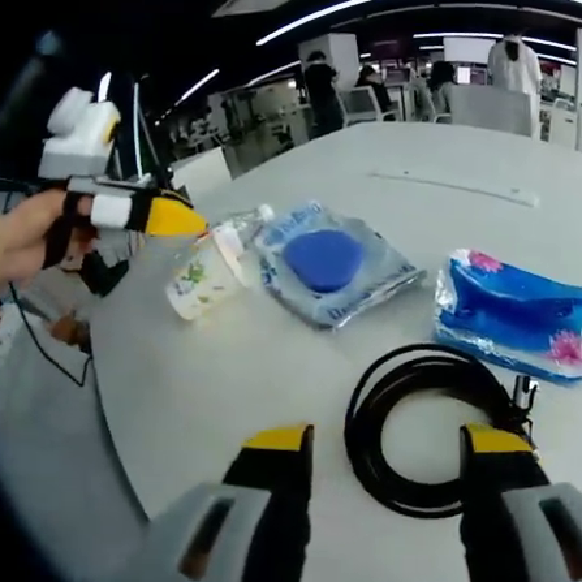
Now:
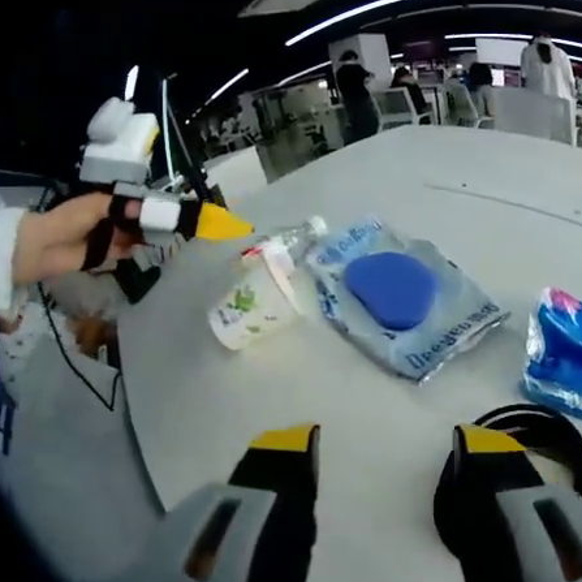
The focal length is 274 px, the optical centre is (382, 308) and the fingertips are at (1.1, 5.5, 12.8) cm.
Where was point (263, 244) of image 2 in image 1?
[216, 228]
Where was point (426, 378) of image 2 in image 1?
[339, 325]
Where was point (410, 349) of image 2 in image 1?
[332, 305]
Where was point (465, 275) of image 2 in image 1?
[388, 244]
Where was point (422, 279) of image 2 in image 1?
[350, 250]
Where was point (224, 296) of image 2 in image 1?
[179, 271]
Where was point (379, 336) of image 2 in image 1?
[307, 297]
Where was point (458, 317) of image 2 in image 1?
[379, 277]
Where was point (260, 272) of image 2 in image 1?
[210, 250]
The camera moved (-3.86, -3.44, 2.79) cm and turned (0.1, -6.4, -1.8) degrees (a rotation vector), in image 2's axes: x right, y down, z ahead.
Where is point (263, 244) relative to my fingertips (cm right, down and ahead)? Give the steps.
Same point in image 1: (216, 228)
Lens distortion: too large to triangulate
Depth ≈ 28.2 cm
Right of the camera ≈ -13.4 cm
Down from the camera ≈ -7.3 cm
From the fingertips = (right, down, depth) − fingertips = (-13.4, -7.3, 28.2) − (1.1, 5.5, 12.8) = (-14.5, -12.8, 15.4) cm
Would the fingertips close on that exact spot? no
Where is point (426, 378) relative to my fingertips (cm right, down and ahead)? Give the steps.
Same point in image 1: (339, 325)
Lens distortion: small
Corrected for the turn = (339, 325) rotated by (-0.1, 6.4, 1.8) degrees = (369, 324)
Shift in x = 369 − 426 = -57 px
Pixels from centre = 369 − 382 = -13 px
Depth = (focal length × move right − pixels from centre × move ahead) ÷ shift = (274 × (-3.86) − (-13) × 2.79) ÷ (-57) = (-1057.64 − (-36.27)) ÷ (-57) = -1021.37 ÷ (-57) = 17.9 cm
Right of the camera ≈ 3.0 cm
Down from the camera ≈ 4.7 cm
From the fingertips = (right, down, depth) − fingertips = (3.0, 4.7, 17.9) − (1.1, 5.5, 12.8) = (1.9, -0.8, 5.1) cm
Would the fingertips close on that exact spot? no
